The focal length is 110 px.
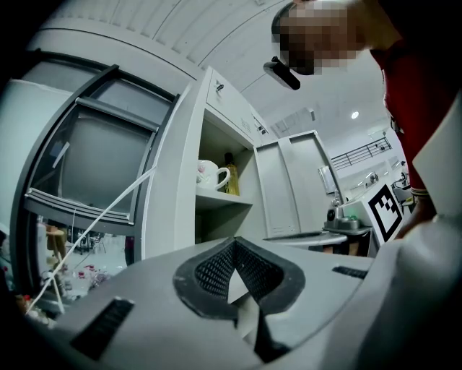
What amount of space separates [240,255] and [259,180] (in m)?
0.329

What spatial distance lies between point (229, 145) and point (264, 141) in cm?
26.2

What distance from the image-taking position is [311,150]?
0.336 m

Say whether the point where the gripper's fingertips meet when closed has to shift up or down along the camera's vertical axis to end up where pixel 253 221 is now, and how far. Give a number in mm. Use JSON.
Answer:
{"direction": "down", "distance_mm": 80}

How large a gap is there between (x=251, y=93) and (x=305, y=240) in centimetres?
209.5

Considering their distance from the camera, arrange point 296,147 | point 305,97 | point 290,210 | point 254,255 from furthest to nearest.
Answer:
point 305,97 → point 296,147 → point 290,210 → point 254,255

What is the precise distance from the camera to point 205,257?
6.8cm

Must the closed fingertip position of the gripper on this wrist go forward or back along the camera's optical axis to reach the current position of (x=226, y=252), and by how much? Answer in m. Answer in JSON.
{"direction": "back", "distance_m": 0.018}

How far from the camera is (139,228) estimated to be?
1.769ft

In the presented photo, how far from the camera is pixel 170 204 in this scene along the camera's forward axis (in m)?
0.166

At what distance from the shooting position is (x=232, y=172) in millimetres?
419

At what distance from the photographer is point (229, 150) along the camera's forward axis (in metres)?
0.452

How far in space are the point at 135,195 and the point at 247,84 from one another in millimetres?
1980

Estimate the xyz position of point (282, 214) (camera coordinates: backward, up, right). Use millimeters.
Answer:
(-320, -95, 162)

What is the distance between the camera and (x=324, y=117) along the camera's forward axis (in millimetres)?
3595

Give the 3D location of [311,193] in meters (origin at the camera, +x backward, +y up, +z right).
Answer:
(-0.300, -0.029, 0.254)

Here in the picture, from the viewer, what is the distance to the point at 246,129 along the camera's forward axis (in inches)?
17.07

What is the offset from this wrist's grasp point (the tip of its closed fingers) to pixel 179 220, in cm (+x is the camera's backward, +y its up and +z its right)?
(-2.8, 0.3, -8.0)

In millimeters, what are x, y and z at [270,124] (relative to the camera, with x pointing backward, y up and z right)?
(-1766, 1080, 700)

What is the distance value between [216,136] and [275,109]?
6.188 ft

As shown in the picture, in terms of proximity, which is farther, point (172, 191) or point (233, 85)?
point (233, 85)

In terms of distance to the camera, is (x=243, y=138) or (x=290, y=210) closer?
(x=290, y=210)

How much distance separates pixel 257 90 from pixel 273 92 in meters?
0.290

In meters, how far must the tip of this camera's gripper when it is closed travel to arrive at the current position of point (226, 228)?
0.370

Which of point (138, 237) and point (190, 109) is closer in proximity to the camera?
point (190, 109)

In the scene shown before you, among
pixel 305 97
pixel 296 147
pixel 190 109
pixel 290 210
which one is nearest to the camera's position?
pixel 190 109

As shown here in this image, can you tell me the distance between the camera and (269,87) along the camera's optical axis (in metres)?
1.350
